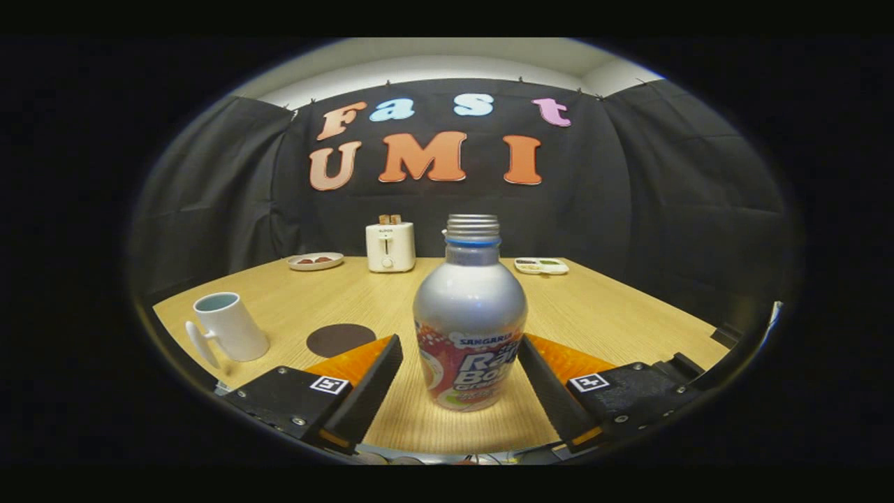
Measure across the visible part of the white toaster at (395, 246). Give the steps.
True span ≈ 15.6 cm
Endpoints: (366, 248), (414, 246)
Span in pixels = √((414 − 366)² + (248 − 246)²) = 48 px
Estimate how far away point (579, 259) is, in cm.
85.5
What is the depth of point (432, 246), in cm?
91.4
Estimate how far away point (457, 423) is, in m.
0.138
